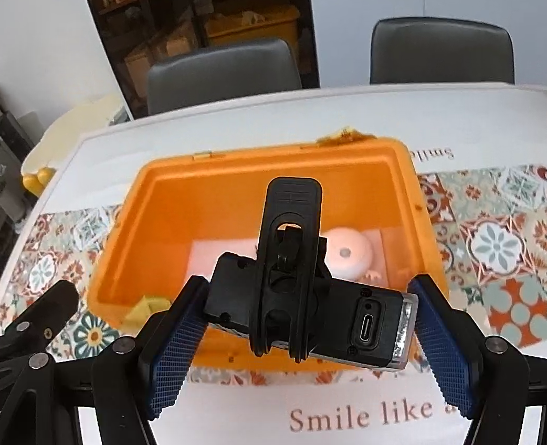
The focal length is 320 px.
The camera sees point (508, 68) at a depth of 57.1 centimetres.
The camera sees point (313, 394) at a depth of 30.4 centimetres.
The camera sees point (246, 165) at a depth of 33.9 centimetres.
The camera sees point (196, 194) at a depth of 37.1 centimetres.
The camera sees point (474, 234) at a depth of 37.7 centimetres.
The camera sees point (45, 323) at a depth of 11.1 centimetres.
